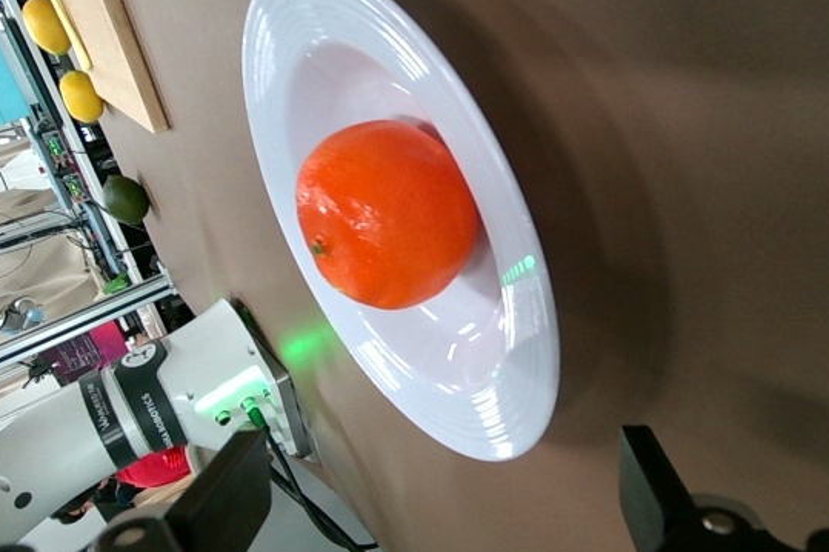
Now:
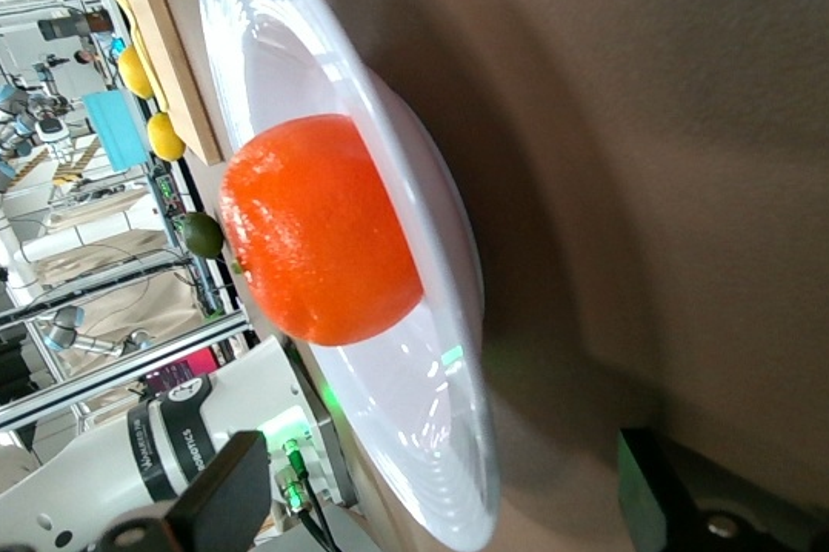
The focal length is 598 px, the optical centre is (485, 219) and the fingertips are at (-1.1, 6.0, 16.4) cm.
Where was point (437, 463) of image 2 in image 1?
[475, 396]
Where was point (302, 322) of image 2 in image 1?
[377, 293]
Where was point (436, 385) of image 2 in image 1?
[468, 339]
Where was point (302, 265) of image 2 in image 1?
[385, 248]
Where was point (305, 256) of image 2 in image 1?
[388, 240]
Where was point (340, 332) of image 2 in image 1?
[405, 300]
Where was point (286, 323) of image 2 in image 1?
[360, 295]
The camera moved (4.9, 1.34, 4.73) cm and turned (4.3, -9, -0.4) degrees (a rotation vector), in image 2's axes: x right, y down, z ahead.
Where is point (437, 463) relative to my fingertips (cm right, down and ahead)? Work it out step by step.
In image 1: (475, 396)
Lens distortion: small
Without the rotation = (475, 396) rotated by (-4.3, 9, 0.4) degrees = (569, 448)
Disparity in x = 569 - 437 = 132 px
Pixels from centre = 569 - 485 = 84 px
Depth = (focal length · move right - pixels from centre · move ahead) / disparity = (598 · 4.9 - 84 · 4.73) / 132 = (2930.2 - 397.32) / 132 = 2532.88 / 132 = 19.2 cm
Right of the camera = (x - centre x) · depth / focal length = (437 - 485) · 19.2 / 598 = -1.5 cm
Down from the camera = (y - centre y) · depth / focal length = (463 - 219) · 19.2 / 598 = 7.8 cm
Offset = (right, down, depth) - fingertips = (-1.5, 7.8, 19.2) - (-1.1, 6.0, 16.4) = (-0.4, 1.8, 2.8) cm
If I closed now, would that point be between the fingertips? no
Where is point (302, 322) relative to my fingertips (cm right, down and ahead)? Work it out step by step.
In image 1: (377, 293)
Lens distortion: small
Without the rotation = (377, 293) rotated by (-4.3, 9, 0.4) degrees = (471, 337)
Disparity in x = 471 - 302 = 169 px
Pixels from centre = 471 - 485 = -14 px
Depth = (focal length · move right - pixels from centre · move ahead) / disparity = (598 · 4.9 - (-14) · 4.73) / 169 = (2930.2 - (-66.22)) / 169 = 2996.42 / 169 = 17.7 cm
Right of the camera = (x - centre x) · depth / focal length = (302 - 485) · 17.7 / 598 = -5.4 cm
Down from the camera = (y - centre y) · depth / focal length = (322 - 219) · 17.7 / 598 = 3.0 cm
Offset = (right, down, depth) - fingertips = (-5.4, 3.0, 17.7) - (-1.1, 6.0, 16.4) = (-4.3, -3.0, 1.3) cm
If I closed now, would that point be between the fingertips? no
